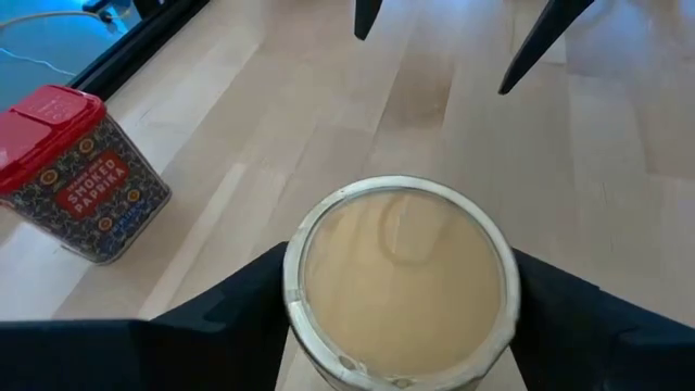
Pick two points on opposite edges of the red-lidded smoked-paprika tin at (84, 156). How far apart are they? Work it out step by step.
Real size ≈ 6.3 cm
Edge pixels: (29, 221), (115, 121)
Apparent size = √((115 − 29)² + (221 − 121)²) = 132 px
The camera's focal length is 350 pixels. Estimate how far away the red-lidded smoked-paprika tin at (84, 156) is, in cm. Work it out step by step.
Depth = focal length × real size / apparent size = 350 × 6.3 / 132 = 16.7 cm
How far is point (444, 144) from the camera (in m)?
0.259
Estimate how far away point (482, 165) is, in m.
0.246
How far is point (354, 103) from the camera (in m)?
0.289
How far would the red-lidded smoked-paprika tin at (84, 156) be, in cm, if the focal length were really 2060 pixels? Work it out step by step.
Depth = focal length × real size / apparent size = 2060 × 6.3 / 132 = 98.3 cm
